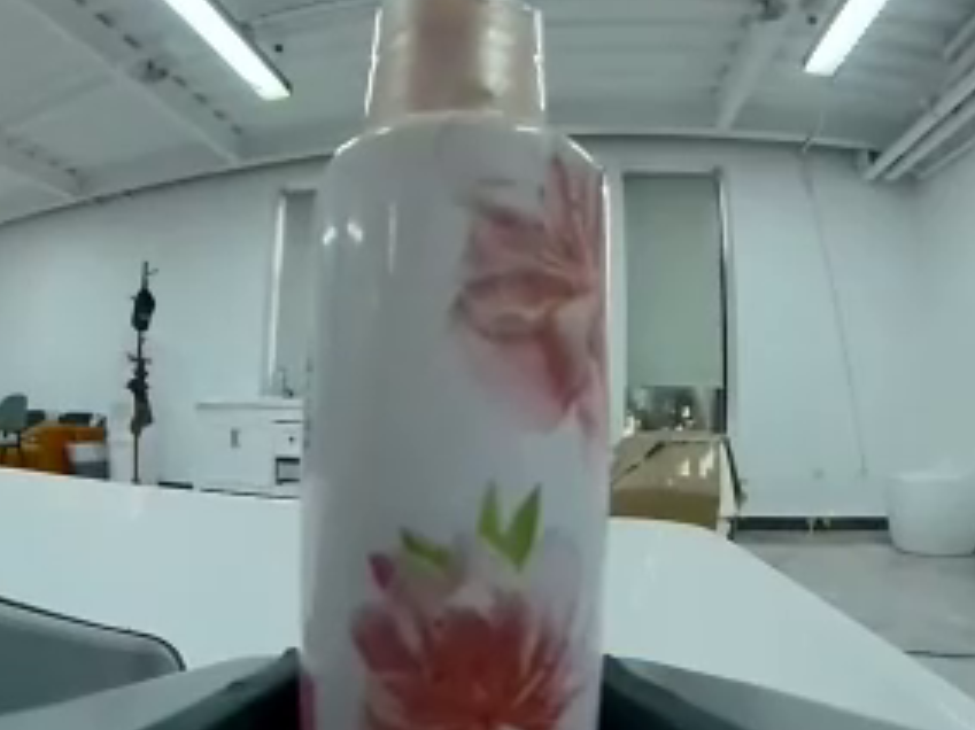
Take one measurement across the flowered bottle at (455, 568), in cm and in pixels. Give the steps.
Physical span ~ 5.0 cm
Edges: (306, 562), (602, 575)
Apparent span = sqrt((602 - 306)**2 + (575 - 562)**2) = 296 px
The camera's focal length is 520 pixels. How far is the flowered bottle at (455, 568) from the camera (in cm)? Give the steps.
Distance from the camera = focal length * physical span / apparent span = 520 * 5.0 / 296 = 8.8 cm
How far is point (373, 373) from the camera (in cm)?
8.2
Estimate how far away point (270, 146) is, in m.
3.690
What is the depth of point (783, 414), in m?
3.195
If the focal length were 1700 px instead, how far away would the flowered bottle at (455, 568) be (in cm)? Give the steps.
Distance from the camera = focal length * physical span / apparent span = 1700 * 5.0 / 296 = 28.7 cm
